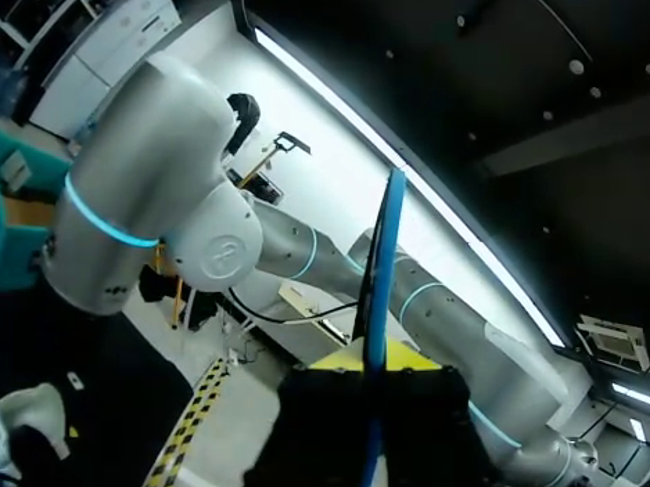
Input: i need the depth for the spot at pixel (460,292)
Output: 3.3 m
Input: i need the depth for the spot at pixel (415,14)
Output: 1.9 m
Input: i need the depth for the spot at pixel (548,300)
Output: 3.1 m
